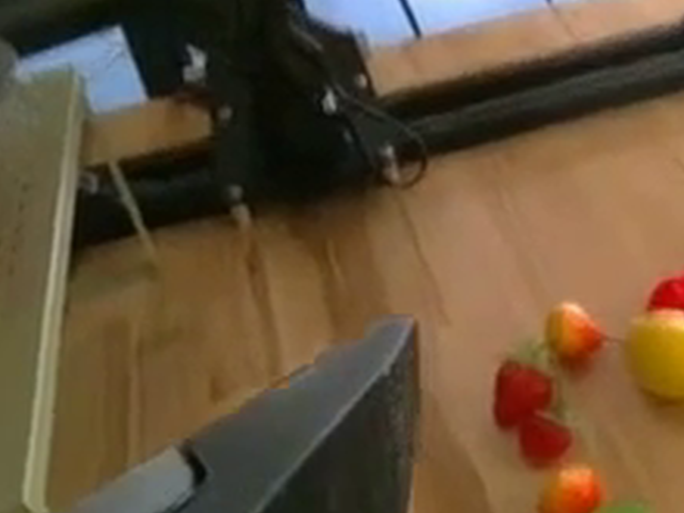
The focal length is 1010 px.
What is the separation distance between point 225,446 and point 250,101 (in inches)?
26.44

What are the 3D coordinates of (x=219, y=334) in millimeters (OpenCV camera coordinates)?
(-70, 46, 654)

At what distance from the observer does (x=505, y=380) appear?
53.8 centimetres

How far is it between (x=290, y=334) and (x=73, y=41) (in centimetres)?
44.1

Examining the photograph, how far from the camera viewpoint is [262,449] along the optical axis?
0.077 meters

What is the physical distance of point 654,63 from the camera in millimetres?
756

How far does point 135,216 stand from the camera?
689 mm

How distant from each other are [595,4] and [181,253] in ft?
1.363

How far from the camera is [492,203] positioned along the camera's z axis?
0.691 meters

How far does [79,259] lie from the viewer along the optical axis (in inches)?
29.23

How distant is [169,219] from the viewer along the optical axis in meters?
0.753

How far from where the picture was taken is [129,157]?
0.799 metres

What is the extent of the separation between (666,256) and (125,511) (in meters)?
0.583

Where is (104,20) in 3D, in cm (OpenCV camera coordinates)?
(-20.4, -21.1, 94.9)

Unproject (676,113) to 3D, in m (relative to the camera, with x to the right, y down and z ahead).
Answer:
(0.251, -0.107, 0.723)

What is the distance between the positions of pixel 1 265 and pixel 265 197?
279 mm

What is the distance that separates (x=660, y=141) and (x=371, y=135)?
21.0cm

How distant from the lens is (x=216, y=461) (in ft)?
0.249
